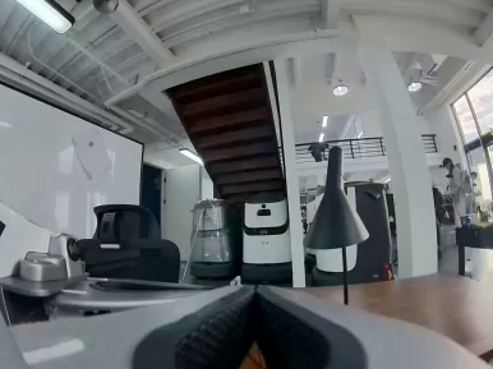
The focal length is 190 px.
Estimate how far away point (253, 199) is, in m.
2.320
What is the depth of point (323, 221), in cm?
40.3
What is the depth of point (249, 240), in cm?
223.6
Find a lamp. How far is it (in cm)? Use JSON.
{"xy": [336, 225], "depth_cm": 38.3}
